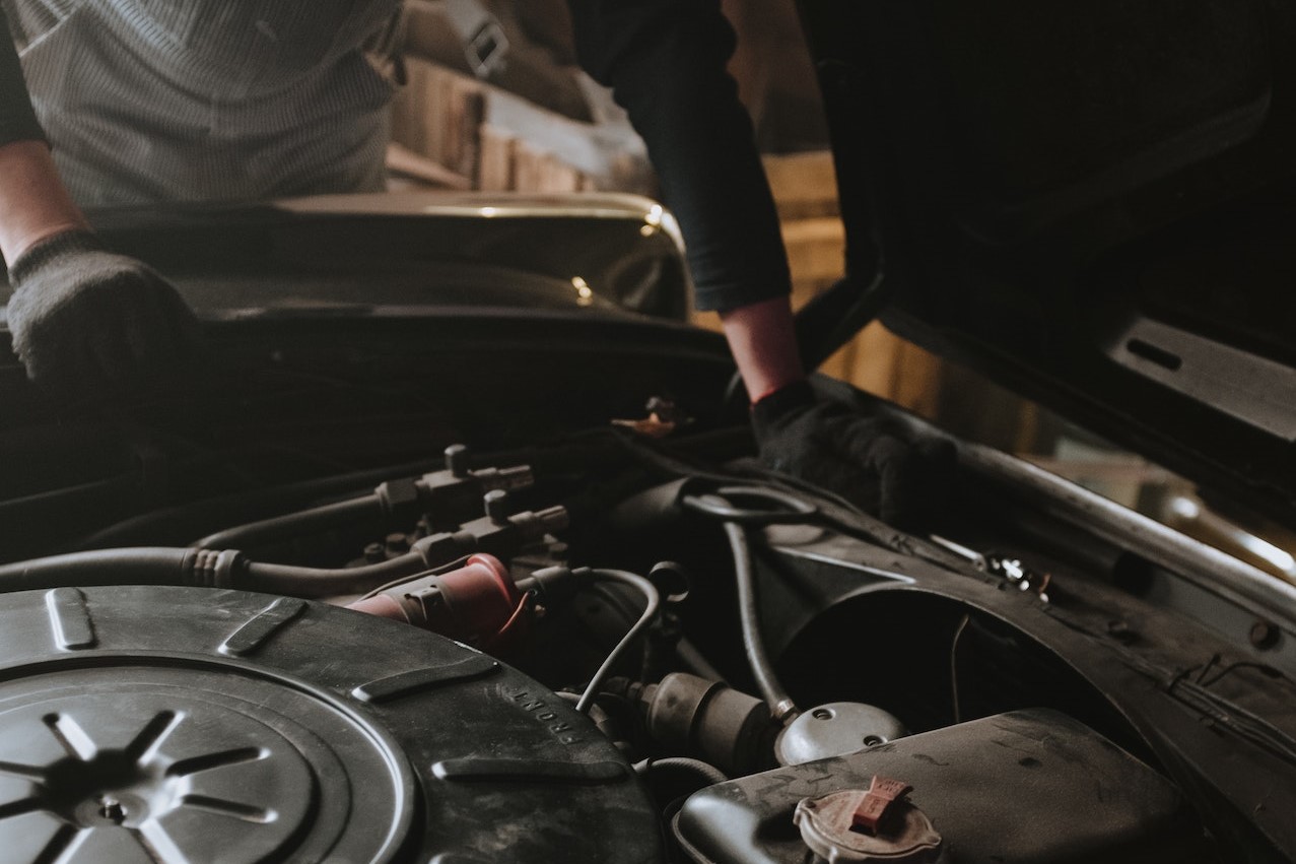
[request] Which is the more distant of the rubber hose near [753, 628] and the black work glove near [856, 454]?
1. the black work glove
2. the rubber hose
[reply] 1
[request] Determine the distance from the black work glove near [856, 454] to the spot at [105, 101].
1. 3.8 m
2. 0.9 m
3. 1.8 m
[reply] 2
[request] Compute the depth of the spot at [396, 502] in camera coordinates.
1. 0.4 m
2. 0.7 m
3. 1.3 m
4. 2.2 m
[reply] 3
